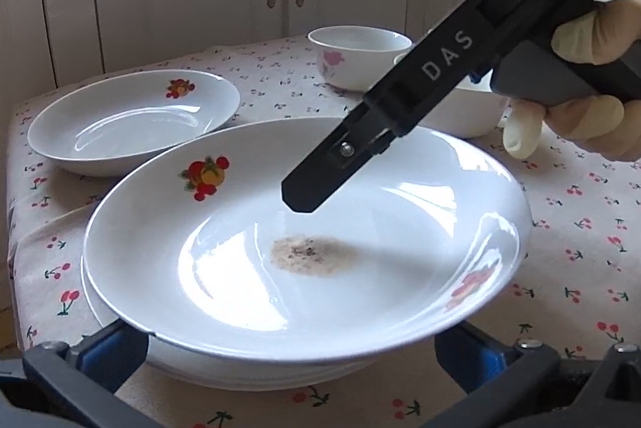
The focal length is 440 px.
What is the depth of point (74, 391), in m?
0.072
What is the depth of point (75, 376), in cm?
7.8
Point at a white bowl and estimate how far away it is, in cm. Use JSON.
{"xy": [104, 128], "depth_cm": 38.0}
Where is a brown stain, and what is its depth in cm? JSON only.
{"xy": [305, 255], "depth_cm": 18.8}
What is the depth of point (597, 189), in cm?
29.8
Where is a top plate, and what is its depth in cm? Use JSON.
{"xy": [194, 247], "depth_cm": 19.0}
